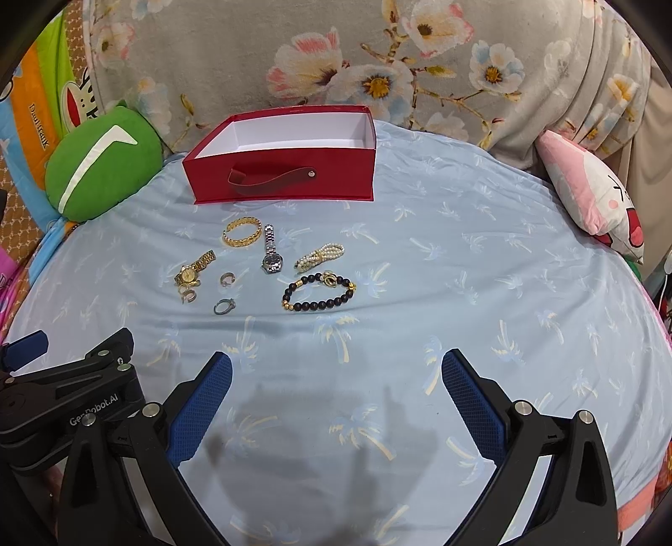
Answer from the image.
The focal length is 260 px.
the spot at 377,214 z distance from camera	15.1 inches
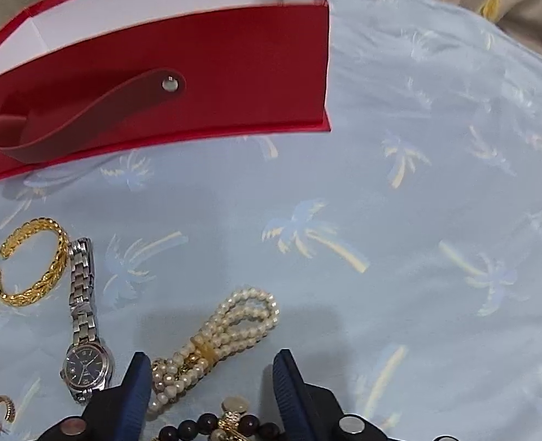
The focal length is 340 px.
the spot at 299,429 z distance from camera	3.1 inches
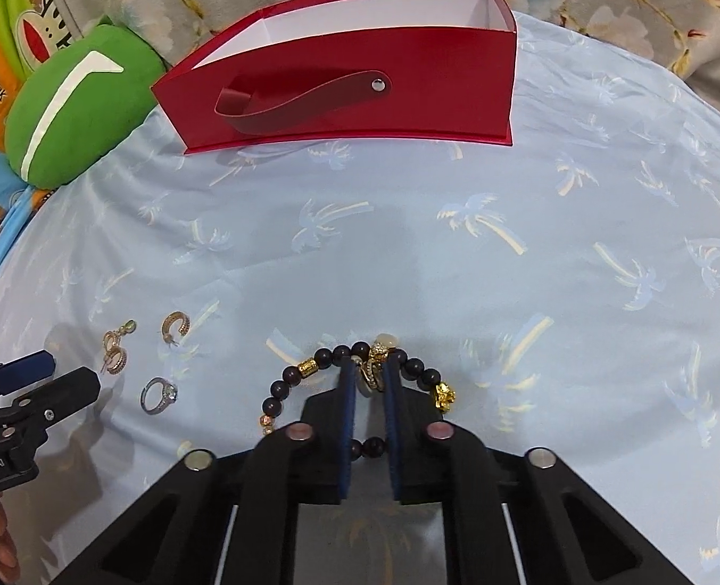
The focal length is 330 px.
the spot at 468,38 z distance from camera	6.0 inches
